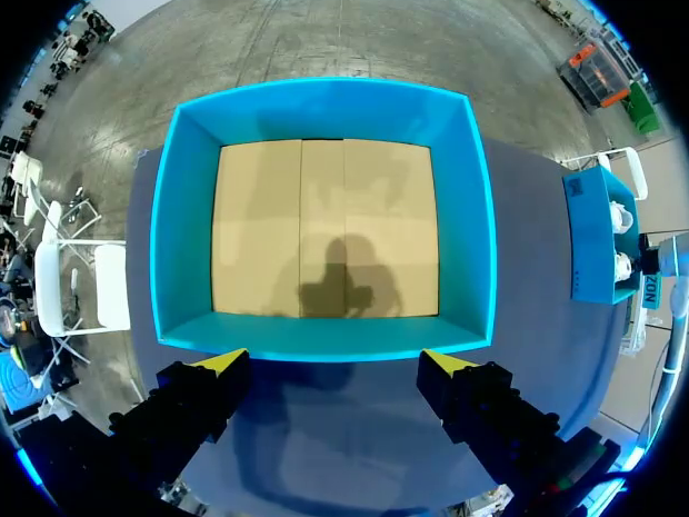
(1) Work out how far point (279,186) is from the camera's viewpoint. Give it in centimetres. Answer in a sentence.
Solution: Point (279,186) sits about 33.5cm away.
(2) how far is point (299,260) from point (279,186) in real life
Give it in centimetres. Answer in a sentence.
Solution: It's about 11.8cm.
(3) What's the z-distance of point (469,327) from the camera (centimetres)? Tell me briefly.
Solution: Depth: 24.6cm.
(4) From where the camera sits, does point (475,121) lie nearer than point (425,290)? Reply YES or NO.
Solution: YES.
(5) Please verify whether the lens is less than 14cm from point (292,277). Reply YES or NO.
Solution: NO.
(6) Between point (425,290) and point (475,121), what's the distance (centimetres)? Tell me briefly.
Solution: About 25.0cm.
